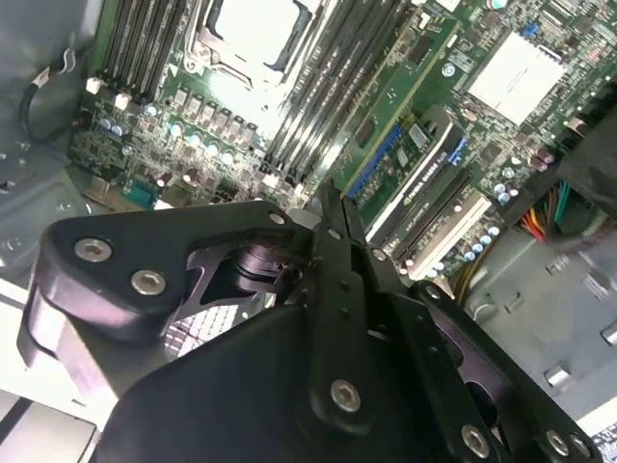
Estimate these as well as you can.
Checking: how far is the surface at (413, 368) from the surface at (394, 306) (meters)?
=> Roughly 0.020 m.
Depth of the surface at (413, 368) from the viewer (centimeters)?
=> Roughly 8.1 cm.
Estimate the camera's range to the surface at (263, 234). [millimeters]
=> Roughly 111 mm.
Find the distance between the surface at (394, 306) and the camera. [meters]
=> Roughly 0.099 m.
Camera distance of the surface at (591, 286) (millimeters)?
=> Roughly 217 mm.
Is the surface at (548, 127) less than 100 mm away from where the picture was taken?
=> No.
